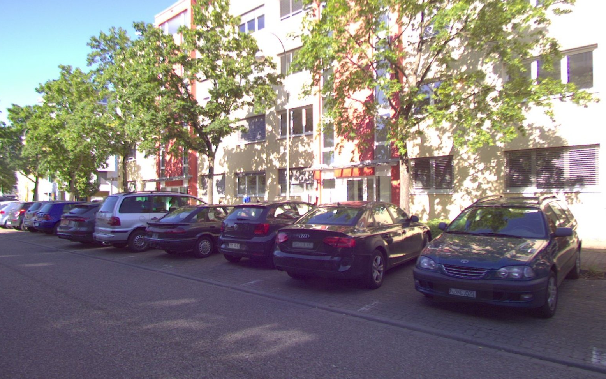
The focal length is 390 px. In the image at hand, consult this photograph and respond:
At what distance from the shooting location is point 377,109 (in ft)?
49.9

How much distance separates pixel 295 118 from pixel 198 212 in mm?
16264

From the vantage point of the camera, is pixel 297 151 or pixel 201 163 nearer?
pixel 297 151

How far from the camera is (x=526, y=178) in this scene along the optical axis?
1526 centimetres

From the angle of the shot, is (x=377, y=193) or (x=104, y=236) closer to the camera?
(x=104, y=236)

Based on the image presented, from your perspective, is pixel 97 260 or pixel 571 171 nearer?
pixel 97 260

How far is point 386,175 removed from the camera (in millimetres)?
18304

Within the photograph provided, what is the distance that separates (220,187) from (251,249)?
1933 cm

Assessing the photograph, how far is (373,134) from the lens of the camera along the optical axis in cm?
1664

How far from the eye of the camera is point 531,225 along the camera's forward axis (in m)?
7.36

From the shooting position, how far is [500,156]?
51.2 ft

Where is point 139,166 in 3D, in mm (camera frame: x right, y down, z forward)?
(-14394, -1999, 33644)

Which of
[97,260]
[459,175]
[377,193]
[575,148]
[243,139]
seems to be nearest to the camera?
[97,260]

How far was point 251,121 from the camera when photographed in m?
24.9

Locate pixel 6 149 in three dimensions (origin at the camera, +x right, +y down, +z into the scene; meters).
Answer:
(-31.32, -4.08, 39.95)

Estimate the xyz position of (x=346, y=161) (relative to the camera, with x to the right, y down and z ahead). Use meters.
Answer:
(2.17, -1.38, 19.51)

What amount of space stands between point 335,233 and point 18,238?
54.2ft

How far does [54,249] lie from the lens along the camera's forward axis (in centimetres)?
1248

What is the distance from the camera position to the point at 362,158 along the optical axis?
1887 cm

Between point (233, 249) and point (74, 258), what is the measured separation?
5.17 m

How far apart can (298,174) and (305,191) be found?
1.09 metres

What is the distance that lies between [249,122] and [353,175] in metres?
8.93

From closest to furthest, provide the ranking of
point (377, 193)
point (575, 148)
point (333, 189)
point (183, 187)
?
point (575, 148) < point (377, 193) < point (333, 189) < point (183, 187)
